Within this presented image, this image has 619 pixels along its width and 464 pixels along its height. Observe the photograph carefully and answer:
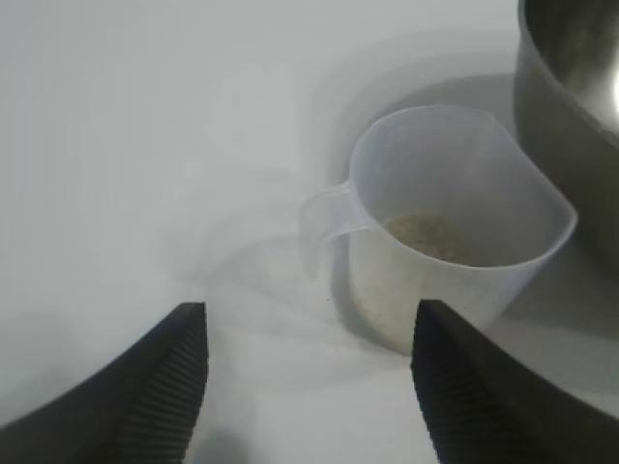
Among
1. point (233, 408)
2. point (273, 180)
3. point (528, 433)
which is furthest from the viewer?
point (273, 180)

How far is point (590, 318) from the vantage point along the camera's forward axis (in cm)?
22.1

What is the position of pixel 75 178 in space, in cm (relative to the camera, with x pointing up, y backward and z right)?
(2.2, -26.5, -12.6)

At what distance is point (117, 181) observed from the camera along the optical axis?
10.42 inches

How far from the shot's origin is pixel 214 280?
0.229 meters

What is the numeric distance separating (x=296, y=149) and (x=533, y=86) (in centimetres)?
13.1

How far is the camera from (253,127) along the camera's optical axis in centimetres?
29.2

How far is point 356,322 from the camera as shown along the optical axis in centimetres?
21.5

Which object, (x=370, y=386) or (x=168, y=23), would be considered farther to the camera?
(x=168, y=23)

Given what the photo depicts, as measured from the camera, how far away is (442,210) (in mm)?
253

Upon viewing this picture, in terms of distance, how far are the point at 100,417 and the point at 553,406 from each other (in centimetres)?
6.6

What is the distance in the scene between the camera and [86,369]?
200 millimetres

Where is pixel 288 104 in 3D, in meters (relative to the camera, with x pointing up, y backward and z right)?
(0.070, -0.304, -0.016)

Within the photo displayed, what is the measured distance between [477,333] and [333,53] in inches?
10.63

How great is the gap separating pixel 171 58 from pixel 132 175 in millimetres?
102

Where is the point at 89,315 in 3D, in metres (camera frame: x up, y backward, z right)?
(-0.042, -0.217, -0.098)

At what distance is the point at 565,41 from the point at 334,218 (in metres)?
0.168

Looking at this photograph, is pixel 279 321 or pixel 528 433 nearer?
pixel 528 433

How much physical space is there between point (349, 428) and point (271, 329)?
5.2cm

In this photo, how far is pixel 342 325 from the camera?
21.4 cm

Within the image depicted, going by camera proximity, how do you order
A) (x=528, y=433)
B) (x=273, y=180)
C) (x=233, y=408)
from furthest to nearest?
(x=273, y=180)
(x=233, y=408)
(x=528, y=433)

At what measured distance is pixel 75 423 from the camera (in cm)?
6.9

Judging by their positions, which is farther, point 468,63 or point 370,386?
point 468,63
